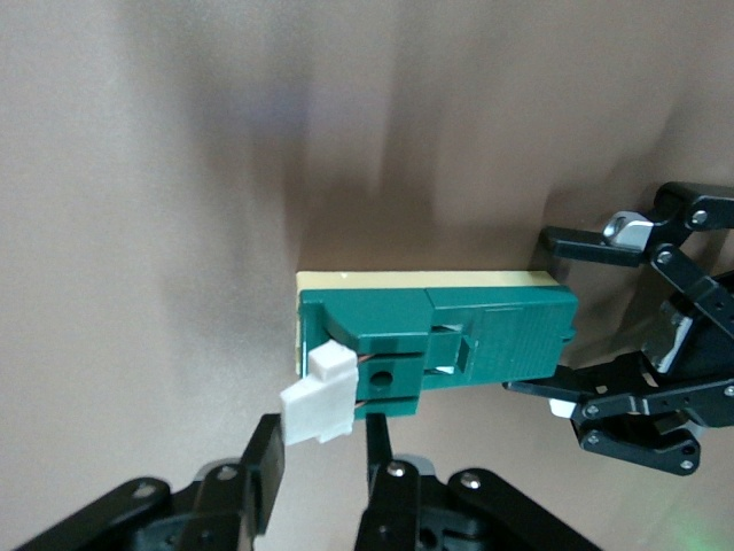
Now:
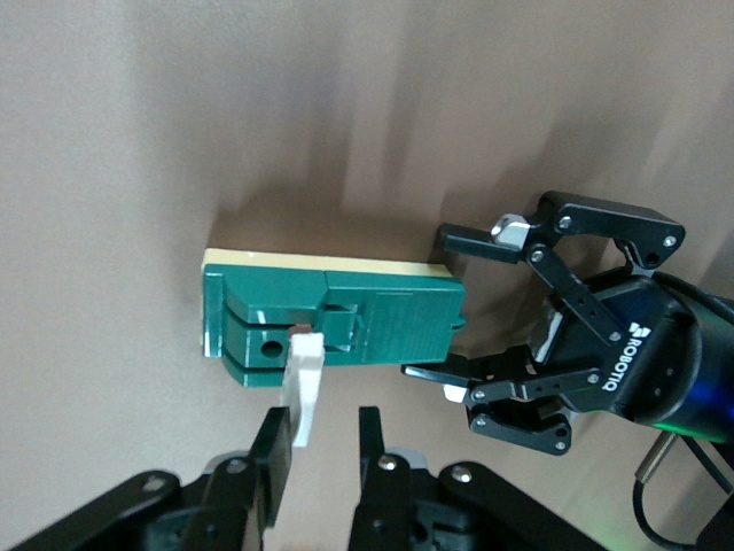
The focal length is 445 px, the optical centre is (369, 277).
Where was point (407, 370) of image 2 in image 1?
[510, 385]
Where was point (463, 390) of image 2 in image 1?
[572, 405]
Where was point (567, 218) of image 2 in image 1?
[701, 212]
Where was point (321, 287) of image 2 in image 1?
[427, 309]
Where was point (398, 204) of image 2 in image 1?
[498, 209]
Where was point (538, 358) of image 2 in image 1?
[661, 369]
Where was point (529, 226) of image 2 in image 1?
[652, 224]
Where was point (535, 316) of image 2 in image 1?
[644, 316]
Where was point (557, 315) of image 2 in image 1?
[686, 320]
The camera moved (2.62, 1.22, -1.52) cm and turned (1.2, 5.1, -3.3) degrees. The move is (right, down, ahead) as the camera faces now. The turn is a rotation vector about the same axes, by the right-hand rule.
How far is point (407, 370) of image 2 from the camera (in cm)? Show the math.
Match in image 1: (510, 385)
Lens distortion: small
Without the rotation = (510, 385) rotated by (-1.2, -5.1, 3.3) degrees = (462, 399)
Disparity in x = 462 - 407 = 55 px
Pixels from centre = 462 - 369 = 93 px
Depth = (focal length × move right - pixels from centre × move ahead) / disparity = (445 × 2.62 - 93 × (-1.52)) / 55 = (1165.9 - (-141.36)) / 55 = 1307.26 / 55 = 23.8 cm
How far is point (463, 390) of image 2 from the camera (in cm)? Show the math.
Match in image 1: (572, 405)
Lens distortion: small
Without the rotation = (572, 405) rotated by (-1.2, -5.1, 3.3) degrees = (519, 421)
Disparity in x = 519 - 463 = 56 px
Pixels from centre = 519 - 369 = 150 px
Depth = (focal length × move right - pixels from centre × move ahead) / disparity = (445 × 2.62 - 150 × (-1.52)) / 56 = (1165.9 - (-228)) / 56 = 1393.9 / 56 = 24.9 cm
